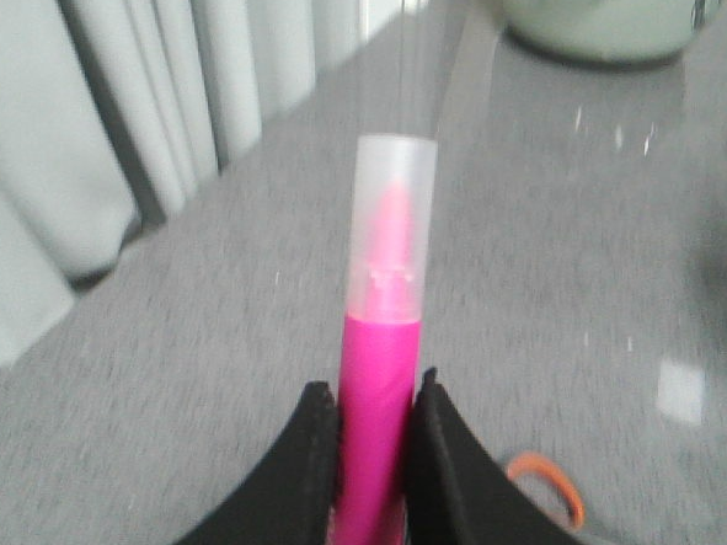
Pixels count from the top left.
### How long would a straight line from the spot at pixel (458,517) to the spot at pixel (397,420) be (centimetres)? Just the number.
3.5

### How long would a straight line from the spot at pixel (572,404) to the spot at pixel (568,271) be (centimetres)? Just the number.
12.2

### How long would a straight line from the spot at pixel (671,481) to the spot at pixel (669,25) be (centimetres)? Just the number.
54.2

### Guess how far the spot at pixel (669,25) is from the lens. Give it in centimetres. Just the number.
67.2

